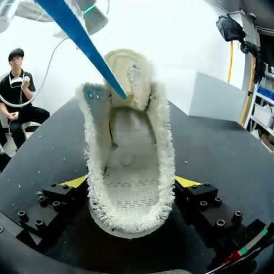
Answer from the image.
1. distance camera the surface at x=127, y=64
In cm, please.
roughly 13.9 cm
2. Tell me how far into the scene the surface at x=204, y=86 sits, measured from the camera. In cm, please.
roughly 29.9 cm
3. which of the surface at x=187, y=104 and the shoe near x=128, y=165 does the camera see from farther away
the surface at x=187, y=104
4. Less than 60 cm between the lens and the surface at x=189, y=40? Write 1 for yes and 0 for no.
0
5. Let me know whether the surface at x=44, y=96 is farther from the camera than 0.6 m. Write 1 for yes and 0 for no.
1
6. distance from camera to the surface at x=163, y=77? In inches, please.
roughly 20.2 in
